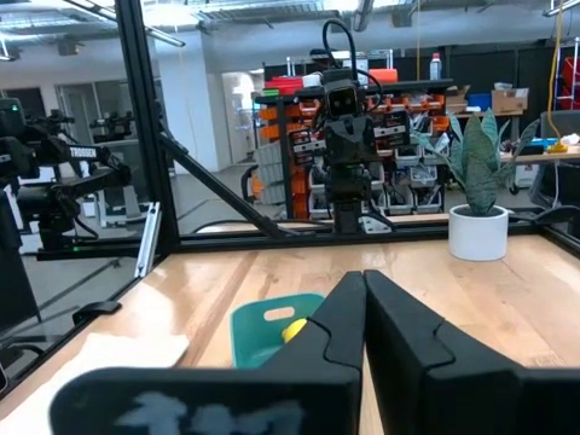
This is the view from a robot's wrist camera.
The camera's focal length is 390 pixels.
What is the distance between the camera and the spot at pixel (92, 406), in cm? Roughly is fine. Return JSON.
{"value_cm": 4}
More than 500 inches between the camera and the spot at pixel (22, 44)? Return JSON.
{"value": false}
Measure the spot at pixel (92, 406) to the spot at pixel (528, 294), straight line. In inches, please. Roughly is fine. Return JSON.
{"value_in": 23}
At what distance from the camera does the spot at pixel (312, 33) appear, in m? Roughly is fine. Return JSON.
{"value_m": 4.86}
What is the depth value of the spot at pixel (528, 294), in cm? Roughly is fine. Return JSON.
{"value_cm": 49}
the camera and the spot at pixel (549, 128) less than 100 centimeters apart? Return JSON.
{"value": false}
